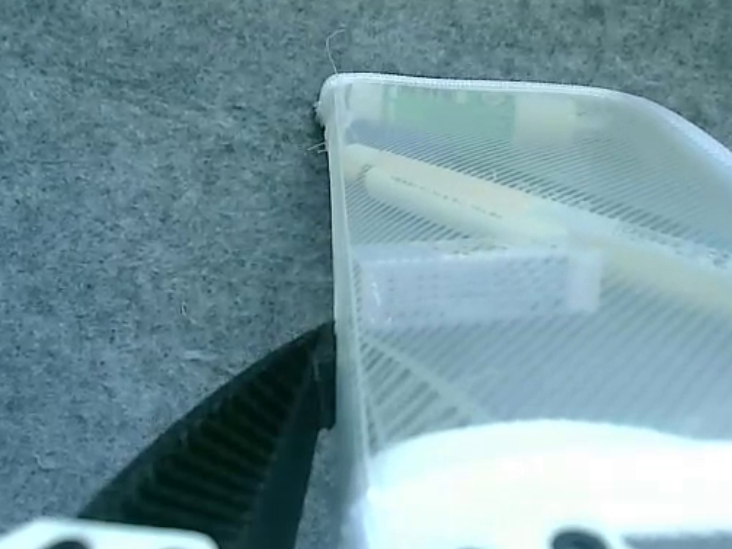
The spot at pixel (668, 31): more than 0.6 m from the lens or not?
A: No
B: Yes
A: No
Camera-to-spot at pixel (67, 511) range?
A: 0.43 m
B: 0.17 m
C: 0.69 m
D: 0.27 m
D: 0.27 m
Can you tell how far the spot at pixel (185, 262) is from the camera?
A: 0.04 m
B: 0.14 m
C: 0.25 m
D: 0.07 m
C: 0.25 m
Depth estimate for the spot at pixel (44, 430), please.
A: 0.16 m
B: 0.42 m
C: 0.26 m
C: 0.26 m
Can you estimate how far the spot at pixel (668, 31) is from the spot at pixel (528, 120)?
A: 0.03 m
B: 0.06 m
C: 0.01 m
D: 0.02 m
B: 0.06 m
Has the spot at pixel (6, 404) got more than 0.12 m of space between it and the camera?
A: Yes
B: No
A: Yes
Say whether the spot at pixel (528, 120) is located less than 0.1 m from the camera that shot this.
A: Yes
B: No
B: No
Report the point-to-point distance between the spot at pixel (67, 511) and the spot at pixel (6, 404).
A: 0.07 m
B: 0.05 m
B: 0.05 m
